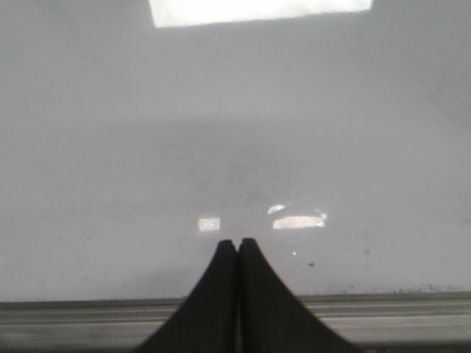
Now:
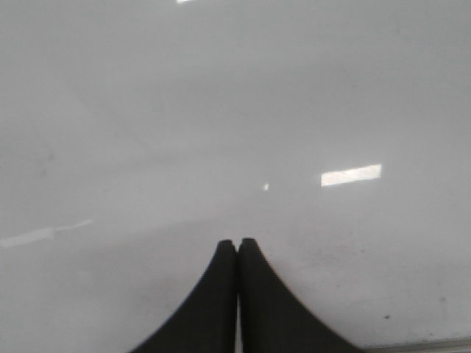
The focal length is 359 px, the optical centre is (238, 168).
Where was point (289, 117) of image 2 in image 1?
[248, 56]
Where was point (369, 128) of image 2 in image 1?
[321, 79]
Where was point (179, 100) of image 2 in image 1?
[140, 21]
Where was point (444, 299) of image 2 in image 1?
[370, 254]
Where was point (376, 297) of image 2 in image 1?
[306, 246]
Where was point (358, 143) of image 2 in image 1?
[309, 92]
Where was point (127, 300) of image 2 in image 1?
[44, 224]
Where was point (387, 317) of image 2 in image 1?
[314, 267]
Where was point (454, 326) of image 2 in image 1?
[377, 282]
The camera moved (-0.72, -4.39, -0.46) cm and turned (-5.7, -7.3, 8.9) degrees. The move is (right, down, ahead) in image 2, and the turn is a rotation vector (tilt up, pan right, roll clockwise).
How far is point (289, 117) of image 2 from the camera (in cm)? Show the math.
Match in image 1: (248, 56)
Lens distortion: small
With the camera's turn undone = (248, 56) rotated by (5.7, 7.3, -8.9) degrees = (274, 10)
Parallax in y = 10 - 117 = -107 px
Pixels from centre = 10 - 168 = -158 px
Depth = (focal length * move down - pixels from centre * move ahead) / parallax = (359 * (-4.39) - (-158) * (-0.46)) / (-107) = (-1576.01 - 72.68) / (-107) = -1648.69 / (-107) = 15.4 cm
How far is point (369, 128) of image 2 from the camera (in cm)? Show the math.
Match in image 1: (321, 79)
Lens distortion: small
With the camera's turn undone = (321, 79) rotated by (5.7, 7.3, -8.9) degrees = (355, 19)
Parallax in y = 19 - 128 = -109 px
Pixels from centre = 19 - 168 = -149 px
Depth = (focal length * move down - pixels from centre * move ahead) / parallax = (359 * (-4.39) - (-149) * (-0.46)) / (-109) = (-1576.01 - 68.54) / (-109) = -1644.55 / (-109) = 15.1 cm
